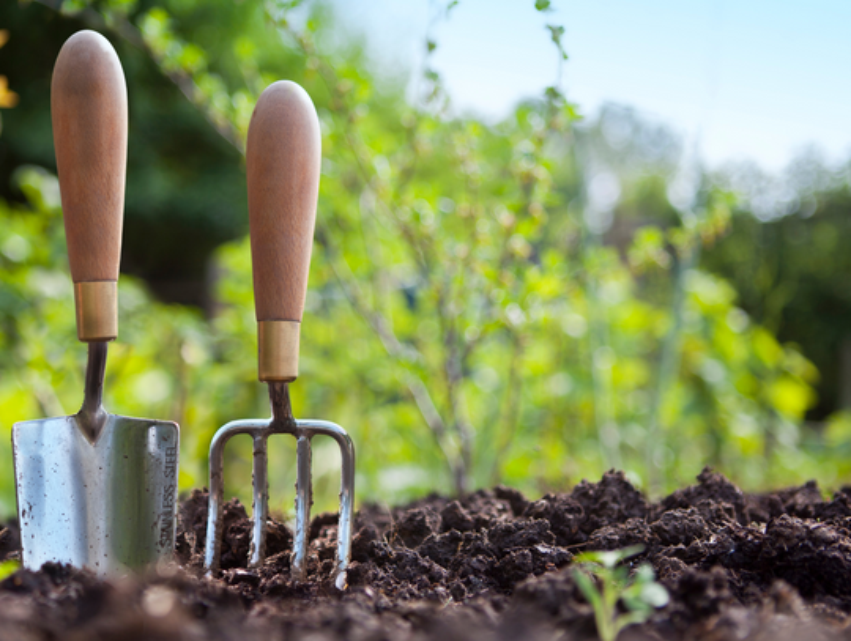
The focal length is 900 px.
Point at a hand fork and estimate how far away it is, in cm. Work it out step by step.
Location: (281, 322)
Endpoints: (281, 85), (290, 572)
Size in pixels = sqrt((290 - 281)**2 + (572 - 85)**2) = 487 px
Real size ~ 23.4 cm
Depth = focal length * real size / size in pixels = 900 * 23.4 / 487 = 43.2 cm
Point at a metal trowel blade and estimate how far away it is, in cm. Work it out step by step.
Location: (96, 493)
Endpoints: (16, 485), (175, 500)
Size in pixels = sqrt((175 - 16)**2 + (500 - 485)**2) = 160 px
Real size ~ 8.0 cm
Depth = focal length * real size / size in pixels = 900 * 8.0 / 160 = 45.0 cm
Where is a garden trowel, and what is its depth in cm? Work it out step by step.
Location: (93, 448)
Endpoints: (89, 32), (98, 570)
Size in pixels = sqrt((98 - 89)**2 + (570 - 32)**2) = 538 px
Real size ~ 26.7 cm
Depth = focal length * real size / size in pixels = 900 * 26.7 / 538 = 44.7 cm
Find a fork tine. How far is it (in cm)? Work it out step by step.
Location: (344, 492)
Endpoints: (331, 422), (344, 588)
Size in pixels = sqrt((344 - 331)**2 + (588 - 422)**2) = 167 px
Real size ~ 8.2 cm
Depth = focal length * real size / size in pixels = 900 * 8.2 / 167 = 44.2 cm
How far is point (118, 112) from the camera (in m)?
0.44
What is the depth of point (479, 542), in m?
0.43
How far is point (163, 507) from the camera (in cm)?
45.0
